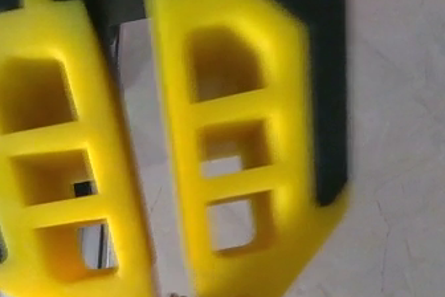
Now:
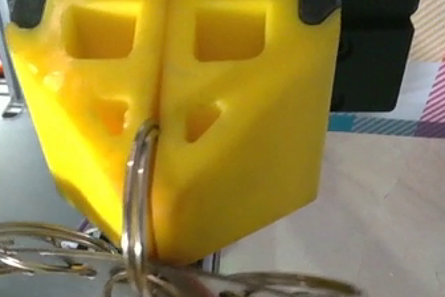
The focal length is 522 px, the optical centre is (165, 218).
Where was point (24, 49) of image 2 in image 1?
moved
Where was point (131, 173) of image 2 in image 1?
moved
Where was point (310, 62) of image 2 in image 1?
moved
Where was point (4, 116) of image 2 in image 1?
out of view
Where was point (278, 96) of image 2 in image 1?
moved
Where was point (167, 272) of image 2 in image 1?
moved
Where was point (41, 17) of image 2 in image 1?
moved
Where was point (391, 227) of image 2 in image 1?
hidden
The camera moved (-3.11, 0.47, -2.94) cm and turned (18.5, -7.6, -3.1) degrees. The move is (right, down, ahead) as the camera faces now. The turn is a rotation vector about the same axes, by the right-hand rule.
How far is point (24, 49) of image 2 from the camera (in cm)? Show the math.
In image 1: it moved, so can't triangulate
Depth by eye ≈ 7.8 cm
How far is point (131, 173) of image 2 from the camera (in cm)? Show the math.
In image 1: it moved, so can't triangulate
Depth by eye ≈ 6.8 cm
